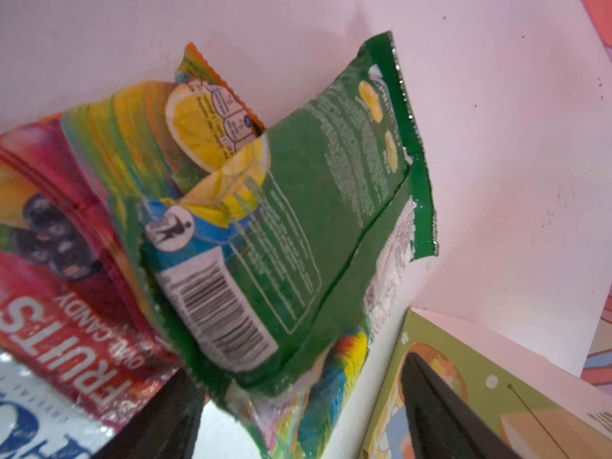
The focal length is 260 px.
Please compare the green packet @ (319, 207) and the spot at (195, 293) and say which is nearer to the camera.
spot at (195, 293)

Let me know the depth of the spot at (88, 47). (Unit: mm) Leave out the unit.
91

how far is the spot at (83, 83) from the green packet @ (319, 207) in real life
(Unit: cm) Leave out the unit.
9.8

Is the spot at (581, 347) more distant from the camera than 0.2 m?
yes

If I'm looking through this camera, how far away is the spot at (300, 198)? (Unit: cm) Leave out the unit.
8.1

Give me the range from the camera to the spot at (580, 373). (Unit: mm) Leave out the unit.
459

